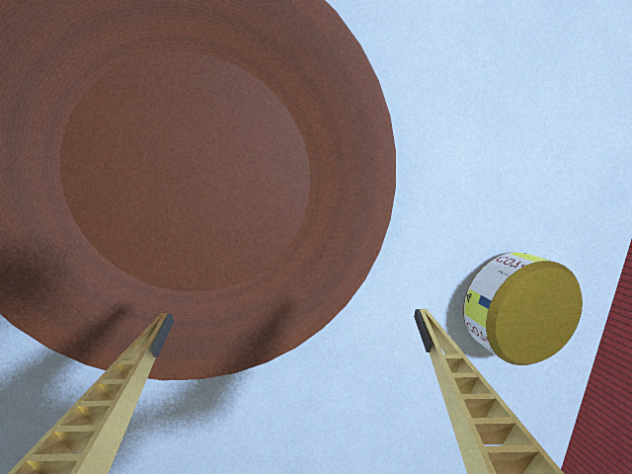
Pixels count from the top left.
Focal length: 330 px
<question>depth from camera for the can @ 522,307
Use centimetres. Roughly is fine. Reply in plain English.</question>
<answer>The can @ 522,307 sits about 24 cm away.</answer>
<question>depth from camera for the plate @ 187,176
Use centimetres. Roughly is fine. Reply in plain English.</question>
<answer>The plate @ 187,176 sits about 20 cm away.</answer>
<question>depth from camera for the surface at 225,5
Use centimetres. Roughly is fine. Reply in plain English.</question>
<answer>The surface at 225,5 sits about 18 cm away.</answer>
<question>depth from camera for the surface at 486,353
Use centimetres. Roughly is fine. Reply in plain English.</question>
<answer>The surface at 486,353 sits about 29 cm away.</answer>
<question>depth from camera for the surface at 454,218
Use centimetres. Roughly is fine. Reply in plain English.</question>
<answer>The surface at 454,218 sits about 25 cm away.</answer>
<question>depth from camera for the surface at 362,29
Use centimetres. Roughly is fine. Reply in plain English.</question>
<answer>The surface at 362,29 sits about 21 cm away.</answer>
